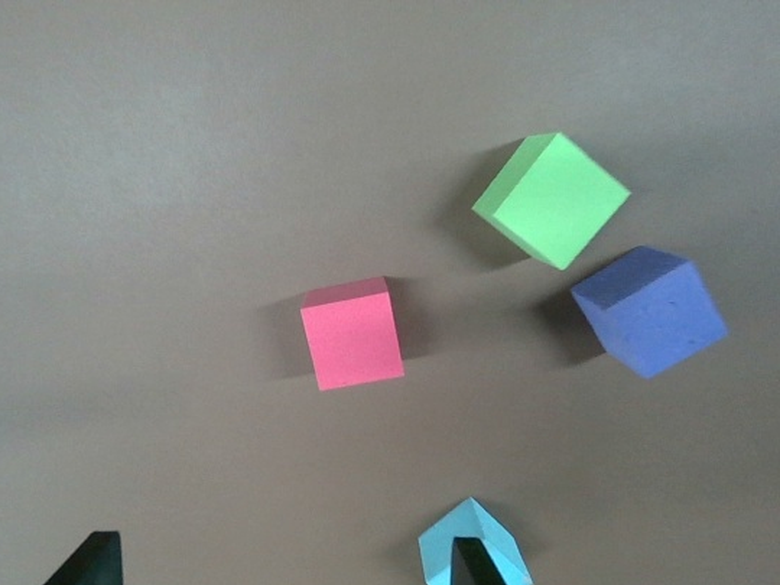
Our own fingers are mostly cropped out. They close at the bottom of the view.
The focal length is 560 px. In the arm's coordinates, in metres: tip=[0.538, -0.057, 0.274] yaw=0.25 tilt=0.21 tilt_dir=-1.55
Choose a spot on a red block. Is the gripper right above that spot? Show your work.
Red block: pixel (351, 334)
Spot straight below the gripper: (321, 349)
Offset right in the image ≈ 0.020 m
Offset up in the image ≈ 0.010 m
Image right, in the arm's axes = (cos(yaw), sin(yaw)) = (cos(0.25), sin(0.25)) = (0.969, 0.247)
Image up, in the arm's axes = (-sin(yaw), cos(yaw)) = (-0.247, 0.969)
Move = offset right × image right + offset up × image up = 0.020 × (0.969, 0.247) + 0.010 × (-0.247, 0.969) = (0.017, 0.015) m
Target = tip + move = (0.538, -0.057) + (0.017, 0.015) = (0.555, -0.042) m
Distance to move = √(0.017² + 0.015²) = 0.023 m
Lined up (within 0.02 m)? 0.023 ≥ 0.02, so no
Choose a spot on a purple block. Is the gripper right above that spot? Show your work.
Purple block: pixel (652, 311)
Spot straight below the gripper: (321, 349)
Offset right in the image ≈ 0.218 m
Offset up in the image ≈ 0.024 m
Image right, in the arm's axes = (cos(yaw), sin(yaw)) = (cos(0.25), sin(0.25)) = (0.969, 0.247)
Image up, in the arm's axes = (-sin(yaw), cos(yaw)) = (-0.247, 0.969)
Move = offset right × image right + offset up × image up = 0.218 × (0.969, 0.247) + 0.024 × (-0.247, 0.969) = (0.205, 0.077) m
Target = tip + move = (0.538, -0.057) + (0.205, 0.077) = (0.743, 0.020) m
Distance to move = √(0.205² + 0.077²) = 0.219 m
Lined up (within 0.02 m)? 0.219 ≥ 0.02, so no
